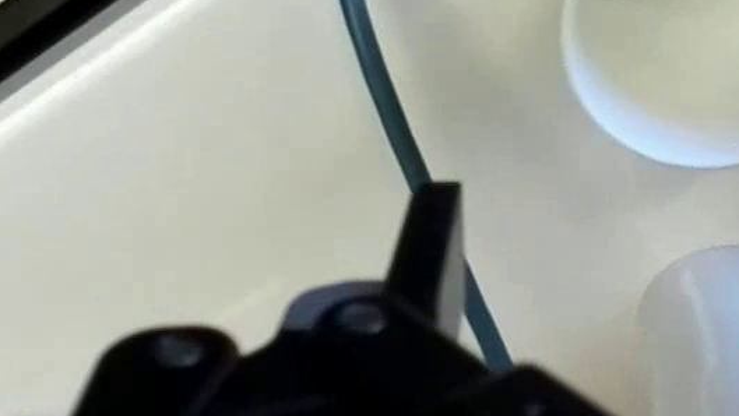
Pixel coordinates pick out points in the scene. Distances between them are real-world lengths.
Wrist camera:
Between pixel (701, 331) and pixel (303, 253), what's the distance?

17.1 cm.

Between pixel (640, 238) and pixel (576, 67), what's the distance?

18.6 cm.

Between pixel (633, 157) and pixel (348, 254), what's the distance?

13.0 cm.

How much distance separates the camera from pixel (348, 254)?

45.2 cm.

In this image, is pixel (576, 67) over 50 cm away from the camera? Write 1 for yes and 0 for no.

0

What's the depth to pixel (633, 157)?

41.4 cm.

